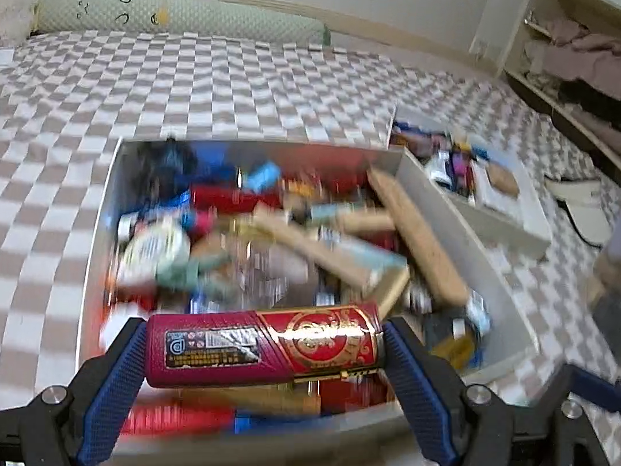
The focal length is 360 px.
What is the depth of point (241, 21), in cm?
93.6
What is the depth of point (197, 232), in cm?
25.6
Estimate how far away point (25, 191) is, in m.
0.37
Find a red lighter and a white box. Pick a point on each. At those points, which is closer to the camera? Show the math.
Red lighter: pixel (264, 345), depth ≈ 10.2 cm
White box: pixel (508, 296), depth ≈ 23.7 cm
Compare the depths: 10.2 < 23.7
Answer: red lighter
